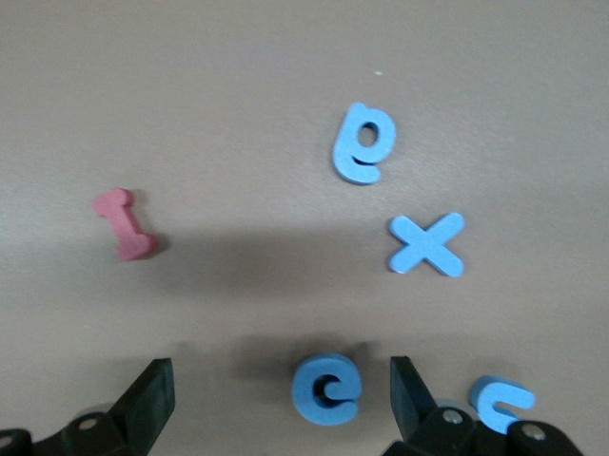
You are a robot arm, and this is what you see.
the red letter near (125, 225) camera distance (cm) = 16.5
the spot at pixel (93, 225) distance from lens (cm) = 17.3
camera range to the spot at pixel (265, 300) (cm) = 17.2
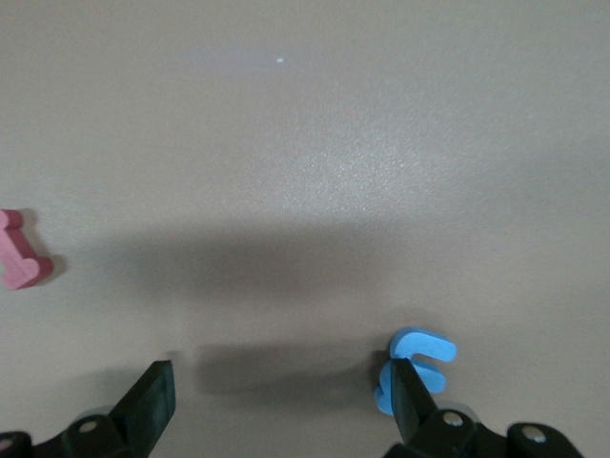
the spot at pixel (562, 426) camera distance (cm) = 15.3
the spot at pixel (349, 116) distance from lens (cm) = 15.0
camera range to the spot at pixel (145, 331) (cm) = 15.4
